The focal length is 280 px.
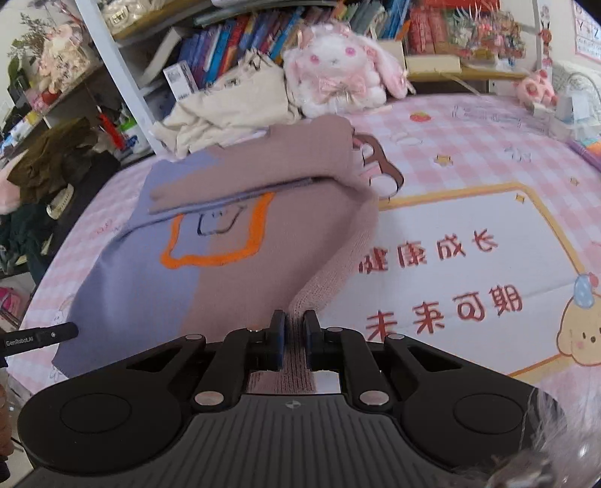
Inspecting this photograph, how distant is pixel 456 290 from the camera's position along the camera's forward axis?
19.5 cm

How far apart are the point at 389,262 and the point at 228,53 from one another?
567 mm

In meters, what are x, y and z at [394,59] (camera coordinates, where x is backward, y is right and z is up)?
(-0.401, 0.190, 0.353)

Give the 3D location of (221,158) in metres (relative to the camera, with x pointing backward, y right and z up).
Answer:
(-0.425, -0.112, 0.148)

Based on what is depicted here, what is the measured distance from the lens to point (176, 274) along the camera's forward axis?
28.8cm

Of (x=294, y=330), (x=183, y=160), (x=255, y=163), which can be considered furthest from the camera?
(x=183, y=160)

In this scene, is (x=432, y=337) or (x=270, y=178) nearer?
(x=432, y=337)

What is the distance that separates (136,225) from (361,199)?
32.5 centimetres

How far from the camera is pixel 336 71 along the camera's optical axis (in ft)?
1.296

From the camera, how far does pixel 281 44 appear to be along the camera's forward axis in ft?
1.564

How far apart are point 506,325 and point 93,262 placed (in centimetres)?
54.1

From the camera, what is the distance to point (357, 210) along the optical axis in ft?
0.878

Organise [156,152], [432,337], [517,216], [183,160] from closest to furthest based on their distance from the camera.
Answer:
[432,337], [517,216], [183,160], [156,152]

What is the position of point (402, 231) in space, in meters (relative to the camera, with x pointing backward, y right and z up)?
(-0.251, 0.105, 0.019)

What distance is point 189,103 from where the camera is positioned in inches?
19.76

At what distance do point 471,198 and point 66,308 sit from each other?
0.568 metres

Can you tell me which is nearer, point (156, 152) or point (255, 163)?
point (255, 163)

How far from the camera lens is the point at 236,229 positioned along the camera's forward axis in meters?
0.306

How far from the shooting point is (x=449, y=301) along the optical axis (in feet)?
0.627

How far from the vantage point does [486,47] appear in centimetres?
37.1

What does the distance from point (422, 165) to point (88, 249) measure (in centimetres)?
55.7

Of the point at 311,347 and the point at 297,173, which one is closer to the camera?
the point at 311,347

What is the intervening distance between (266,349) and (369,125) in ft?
1.364
